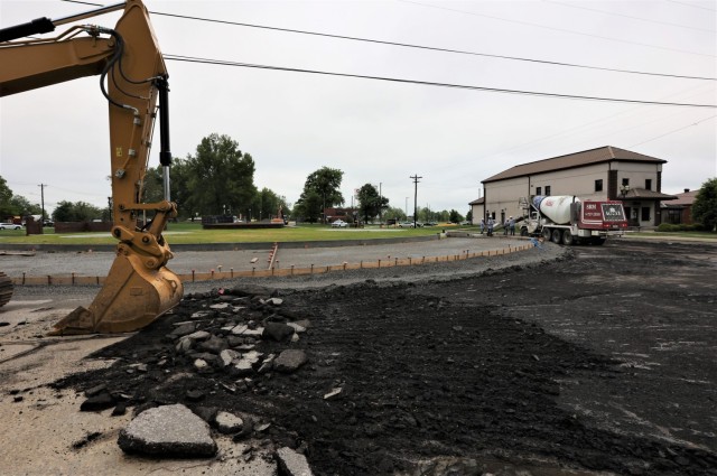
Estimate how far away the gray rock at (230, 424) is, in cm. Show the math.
Opposite edges: (212, 422), (244, 422)
Actual size ≈ 27.4 cm
Apparent size = 244 − 212 = 32 px
Focal length ≈ 370 px
Depth = focal length × actual size / apparent size = 370 × 27.4 / 32 = 316.8 cm
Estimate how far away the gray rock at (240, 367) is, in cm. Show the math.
Opposite edges: (231, 367), (253, 367)
Actual size ≈ 25.7 cm
Apparent size = 253 − 231 = 22 px
Depth = focal length × actual size / apparent size = 370 × 25.7 / 22 = 432.2 cm
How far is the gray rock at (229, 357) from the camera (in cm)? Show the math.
Opposite edges: (219, 355), (240, 355)
Actual size ≈ 26.0 cm
Apparent size = 240 − 219 = 21 px
Depth = focal length × actual size / apparent size = 370 × 26.0 / 21 = 458.1 cm
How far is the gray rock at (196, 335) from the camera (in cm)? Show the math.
Opposite edges: (182, 337), (210, 336)
Actual size ≈ 39.3 cm
Apparent size = √((210 − 182)² + (337 − 336)²) = 28 px
Depth = focal length × actual size / apparent size = 370 × 39.3 / 28 = 519.3 cm
